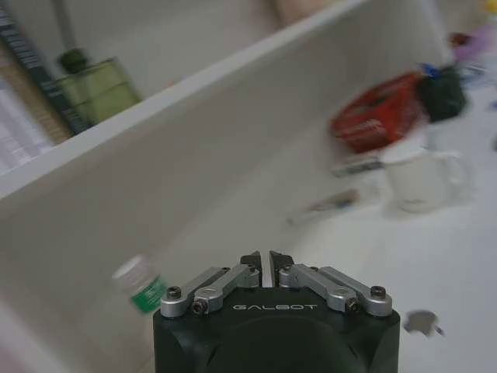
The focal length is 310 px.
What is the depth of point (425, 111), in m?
0.71
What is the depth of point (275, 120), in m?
0.69
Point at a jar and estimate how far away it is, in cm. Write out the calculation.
Location: (141, 286)
Edges: (129, 295), (155, 272)
Apparent span = √((155 − 129)² + (295 − 272)²) = 35 px
Real span ≈ 3.6 cm
Depth = focal length × real span ÷ apparent span = 310 × 3.6 ÷ 35 = 31.9 cm
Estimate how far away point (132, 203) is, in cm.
51.2
